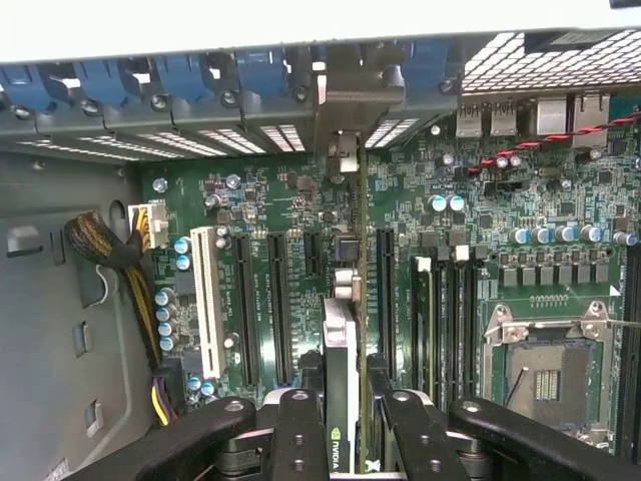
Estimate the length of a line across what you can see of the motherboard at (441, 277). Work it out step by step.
True size: about 27.5 cm
Edge pixels: (153, 261), (625, 288)
Apparent size = sqrt((625 - 153)^2 + (288 - 261)^2) = 473 px
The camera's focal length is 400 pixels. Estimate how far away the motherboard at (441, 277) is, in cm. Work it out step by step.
Distance from the camera = focal length * true size / apparent size = 400 * 27.5 / 473 = 23.3 cm
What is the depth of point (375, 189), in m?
0.222
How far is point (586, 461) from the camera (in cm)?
7.7
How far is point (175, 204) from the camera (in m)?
0.225
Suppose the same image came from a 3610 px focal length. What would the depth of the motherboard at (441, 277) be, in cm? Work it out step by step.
Distance from the camera = focal length * true size / apparent size = 3610 * 27.5 / 473 = 209.9 cm
